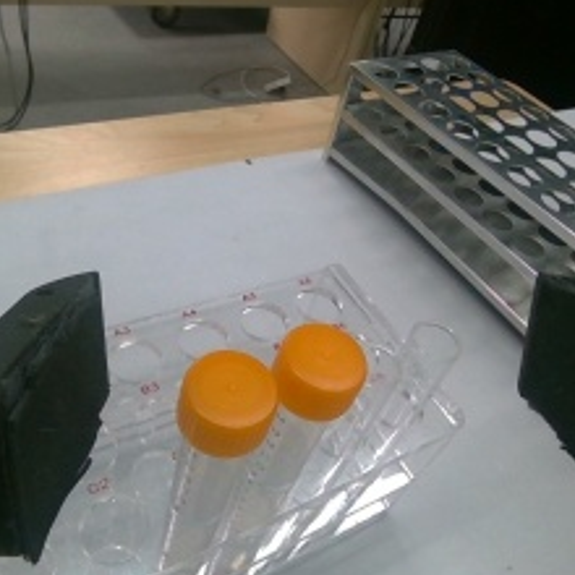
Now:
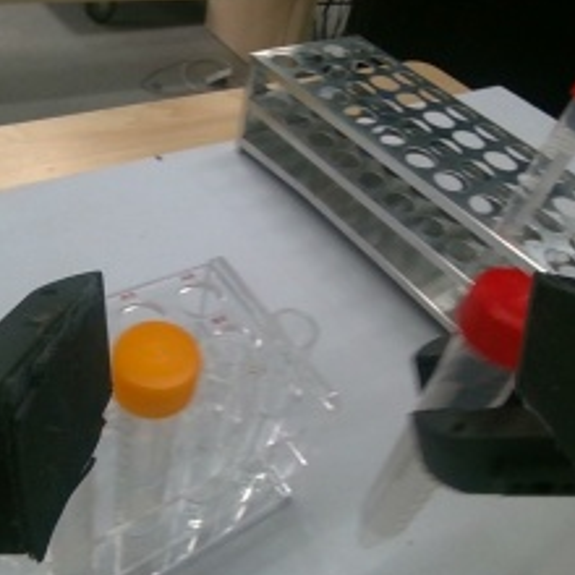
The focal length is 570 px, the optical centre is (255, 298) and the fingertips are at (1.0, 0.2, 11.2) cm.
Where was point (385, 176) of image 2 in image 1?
[482, 192]
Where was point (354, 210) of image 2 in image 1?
[442, 224]
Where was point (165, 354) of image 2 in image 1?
[333, 356]
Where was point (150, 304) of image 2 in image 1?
[271, 307]
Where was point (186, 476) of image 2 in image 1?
[313, 480]
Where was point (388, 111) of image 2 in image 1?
[484, 127]
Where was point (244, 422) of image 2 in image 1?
[366, 429]
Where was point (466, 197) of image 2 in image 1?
out of view
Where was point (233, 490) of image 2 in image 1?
[343, 497]
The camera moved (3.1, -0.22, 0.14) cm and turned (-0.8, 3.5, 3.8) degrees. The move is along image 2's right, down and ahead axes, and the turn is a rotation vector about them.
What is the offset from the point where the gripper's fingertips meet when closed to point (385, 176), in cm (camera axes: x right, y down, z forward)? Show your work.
In image 1: (482, 192)
Lens distortion: small
With the camera's turn undone = (482, 192) rotated by (0.8, -3.5, -3.8) degrees = (436, 173)
Shift in x = 436 - 385 = 51 px
Pixels from centre = 436 - 255 = 181 px
Depth = (focal length · move right - pixels from centre · move ahead) / shift = (570 · 3.1 - 181 · 0.14) / 51 = (1767 - 25.34) / 51 = 1741.66 / 51 = 34.2 cm
Right of the camera = (x - centre x) · depth / focal length = (385 - 255) · 34.2 / 570 = 7.8 cm
Down from the camera = (y - centre y) · depth / focal length = (176 - 298) · 34.2 / 570 = -7.3 cm
From the fingertips = (right, down, depth) - fingertips = (7.8, -7.3, 34.2) - (1.0, 0.2, 11.2) = (6.8, -7.5, 23.0) cm
Would closing now pinch that exact spot? no
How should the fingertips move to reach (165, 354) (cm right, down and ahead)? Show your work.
In image 1: (333, 356)
Lens distortion: small
With the camera's turn undone = (333, 356) rotated by (0.8, -3.5, -3.8) degrees = (301, 344)
Shift in x = 301 - 165 = 136 px
Pixels from centre = 301 - 255 = 46 px
Depth = (focal length · move right - pixels from centre · move ahead) / shift = (570 · 3.1 - 46 · 0.14) / 136 = (1767 - 6.44) / 136 = 1760.56 / 136 = 12.9 cm
Right of the camera = (x - centre x) · depth / focal length = (165 - 255) · 12.9 / 570 = -2.0 cm
Down from the camera = (y - centre y) · depth / focal length = (354 - 298) · 12.9 / 570 = 1.3 cm
From the fingertips = (right, down, depth) - fingertips = (-2.0, 1.3, 12.9) - (1.0, 0.2, 11.2) = (-3.0, 1.1, 1.7) cm
Would closing now pinch that exact spot? maybe
